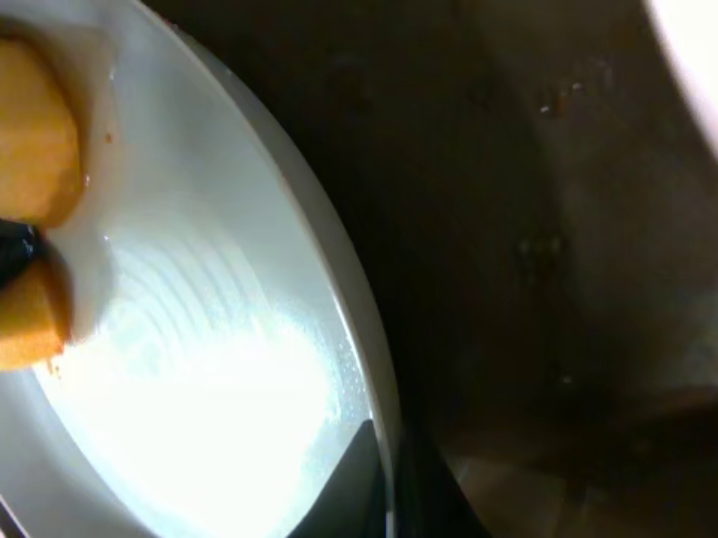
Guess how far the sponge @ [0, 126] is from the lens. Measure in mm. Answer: Approx. 122 mm
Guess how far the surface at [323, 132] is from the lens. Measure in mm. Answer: Approx. 96 mm
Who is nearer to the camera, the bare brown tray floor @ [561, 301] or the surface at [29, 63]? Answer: The bare brown tray floor @ [561, 301]
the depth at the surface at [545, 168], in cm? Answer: Approx. 7.5 cm
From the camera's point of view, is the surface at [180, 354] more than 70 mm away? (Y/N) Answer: Y
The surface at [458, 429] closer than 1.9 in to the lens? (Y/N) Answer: N
